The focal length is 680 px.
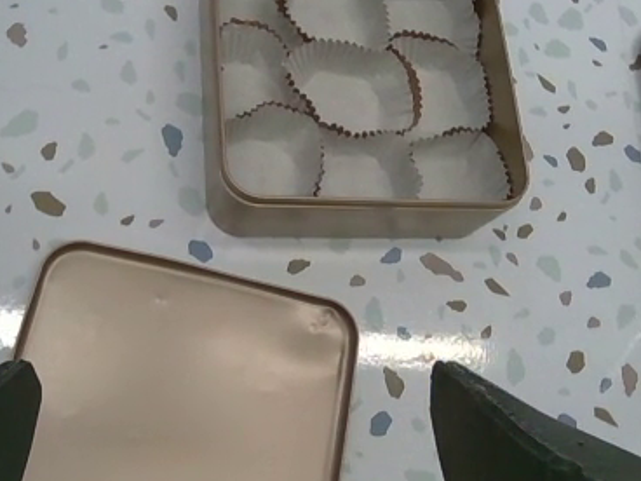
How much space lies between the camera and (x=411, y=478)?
39.2 centimetres

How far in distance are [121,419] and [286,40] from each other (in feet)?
0.81

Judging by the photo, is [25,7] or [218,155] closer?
[218,155]

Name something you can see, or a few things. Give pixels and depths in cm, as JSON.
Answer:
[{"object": "flat tin lid", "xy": [180, 438], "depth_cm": 36.1}]

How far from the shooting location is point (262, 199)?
36.3 centimetres

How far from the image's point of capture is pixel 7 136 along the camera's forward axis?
38.7cm

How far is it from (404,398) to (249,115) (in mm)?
191

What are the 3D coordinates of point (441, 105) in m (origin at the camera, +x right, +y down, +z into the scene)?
(0.079, -0.088, 0.455)

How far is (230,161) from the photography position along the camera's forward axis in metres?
0.41

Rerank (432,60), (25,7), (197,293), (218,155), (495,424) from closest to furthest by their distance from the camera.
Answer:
1. (495,424)
2. (218,155)
3. (197,293)
4. (25,7)
5. (432,60)

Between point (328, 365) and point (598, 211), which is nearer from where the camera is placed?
point (328, 365)

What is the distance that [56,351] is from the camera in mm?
357

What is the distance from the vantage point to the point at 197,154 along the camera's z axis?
1.367ft

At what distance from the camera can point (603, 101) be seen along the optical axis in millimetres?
519

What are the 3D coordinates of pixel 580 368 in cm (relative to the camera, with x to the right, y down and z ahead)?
(16.6, 8.2, 44.5)

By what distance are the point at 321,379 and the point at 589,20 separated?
14.01 inches

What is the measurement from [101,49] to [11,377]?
0.34 m

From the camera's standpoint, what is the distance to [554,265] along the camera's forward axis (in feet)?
1.52
